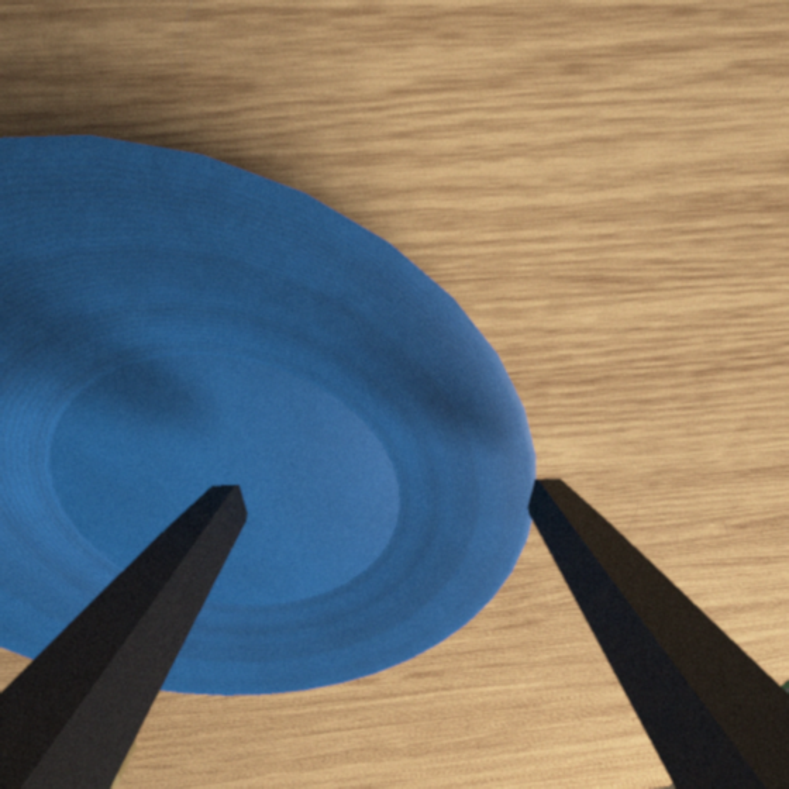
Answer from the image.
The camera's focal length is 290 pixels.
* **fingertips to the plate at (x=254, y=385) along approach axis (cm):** 2.8
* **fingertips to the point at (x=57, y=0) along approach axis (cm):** 3.0
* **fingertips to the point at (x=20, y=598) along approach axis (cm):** 1.3
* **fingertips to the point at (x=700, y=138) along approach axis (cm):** 3.6
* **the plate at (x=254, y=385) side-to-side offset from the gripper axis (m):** left by 0.048
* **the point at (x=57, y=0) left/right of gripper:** left
